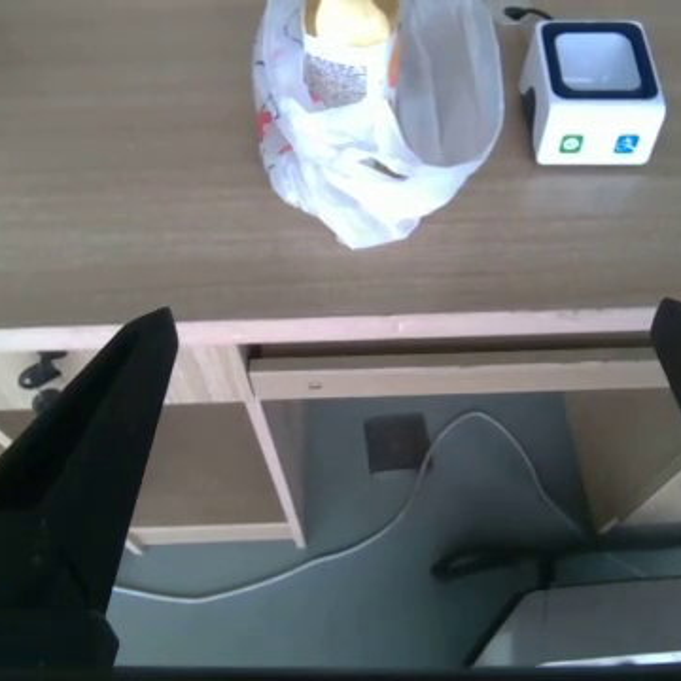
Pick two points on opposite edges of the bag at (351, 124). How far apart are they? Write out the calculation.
Real size ≈ 18.9 cm
Edge pixels: (260, 124), (500, 124)
Size in the image = 500 - 260 = 240 px
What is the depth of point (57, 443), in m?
0.089
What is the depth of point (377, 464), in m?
1.115
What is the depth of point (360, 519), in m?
1.066
